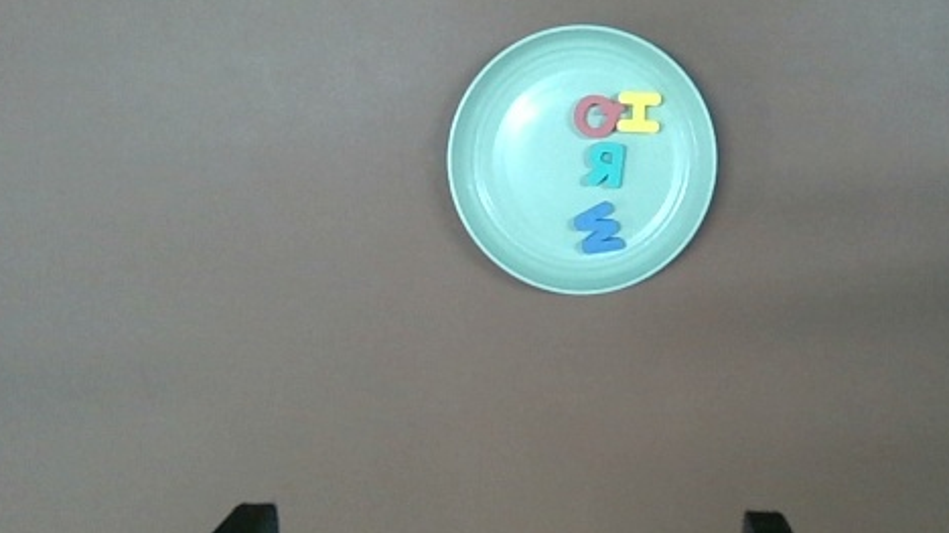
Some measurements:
Give me the width of the mint plate, please. Answer in mm.
Roughly 201 millimetres.

Estimate depth: the mint plate. Answer in mm.
Roughly 607 millimetres.

